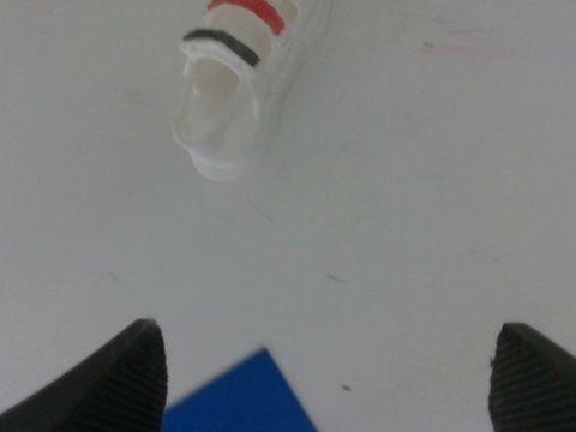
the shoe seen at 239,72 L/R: Left
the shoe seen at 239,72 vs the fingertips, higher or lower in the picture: Higher
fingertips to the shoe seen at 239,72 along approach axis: 16.7 cm
